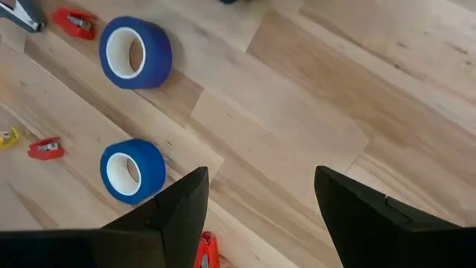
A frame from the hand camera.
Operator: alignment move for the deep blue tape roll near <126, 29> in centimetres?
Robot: Translate 10.7 centimeters left and 6.8 centimeters up.
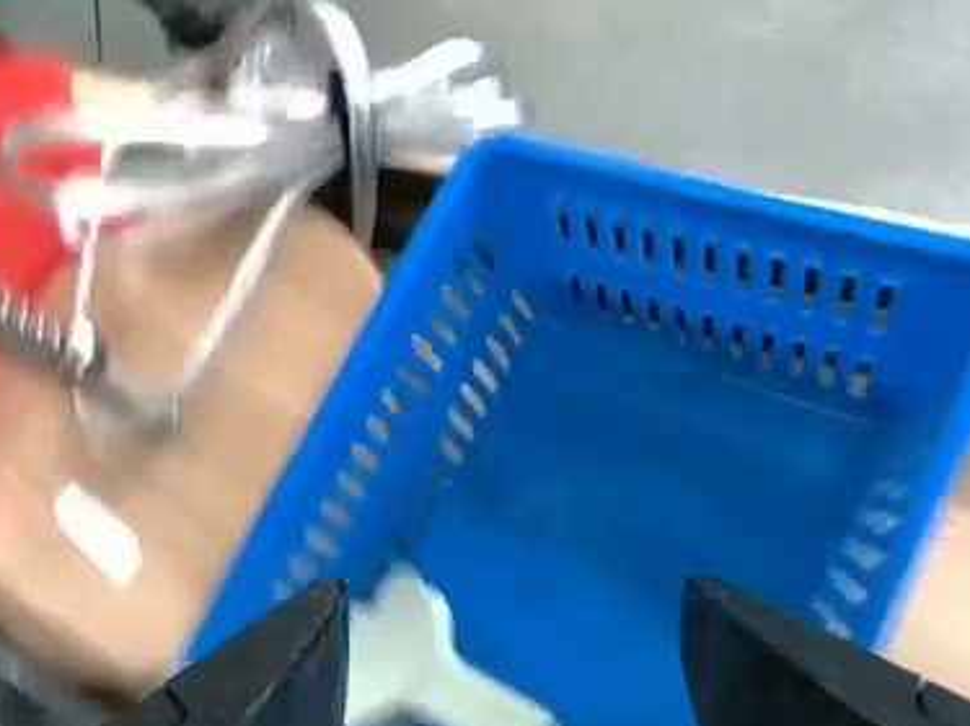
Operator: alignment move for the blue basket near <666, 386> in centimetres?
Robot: Translate 4.2 centimeters right and 0.3 centimeters up.
